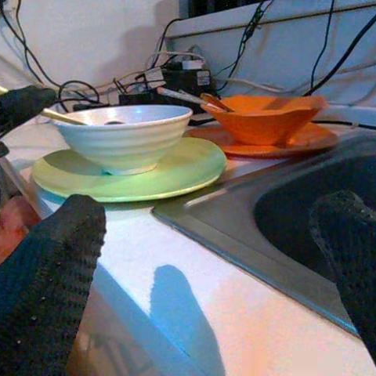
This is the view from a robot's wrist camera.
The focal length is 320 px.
Is the camera closer to pixel <342, 249> than to pixel <146, 287>?
Answer:
Yes
Which is farther away in this picture, pixel <283, 84> or pixel <316, 150>?
Answer:
Pixel <283, 84>
What's the camera depth reading for pixel <294, 362>?
Answer:
5 inches
Pixel <352, 149>: more than 42 inches from the lens or not?
Answer:
No
What distance is there between pixel <26, 78> and pixel <342, 249>?
Answer:
33 inches
How far is pixel <26, 78> from where the picture was taken?
Answer:
30 inches
Quick check: how far is pixel <352, 149> from pixel <283, 84>?
Answer:
11 inches
